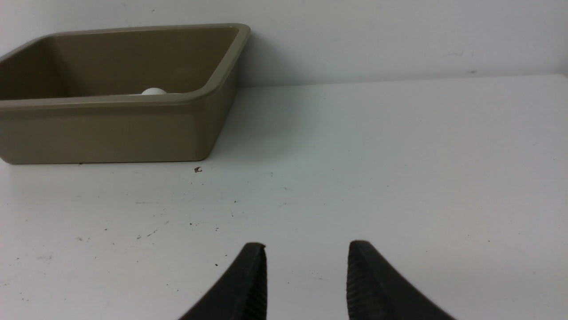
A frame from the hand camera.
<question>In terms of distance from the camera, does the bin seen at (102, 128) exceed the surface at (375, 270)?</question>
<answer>Yes.</answer>
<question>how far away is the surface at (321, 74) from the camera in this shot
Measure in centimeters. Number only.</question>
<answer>58.4</answer>
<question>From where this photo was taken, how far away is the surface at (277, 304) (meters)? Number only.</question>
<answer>0.290</answer>
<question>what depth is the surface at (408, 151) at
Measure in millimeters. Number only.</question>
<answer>431</answer>
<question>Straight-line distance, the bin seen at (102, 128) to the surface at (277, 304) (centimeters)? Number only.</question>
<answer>25.7</answer>
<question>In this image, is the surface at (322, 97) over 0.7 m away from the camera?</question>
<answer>No.</answer>
